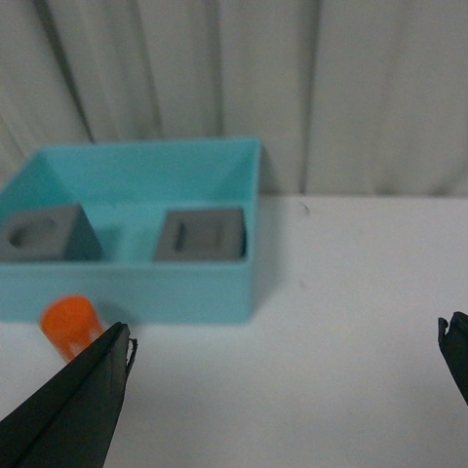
the orange cylinder L/R = Left.
the orange cylinder above/below tool axis (wrist cam) = 6 inches down.
gripper advance to level with the orange cylinder = 7 inches.
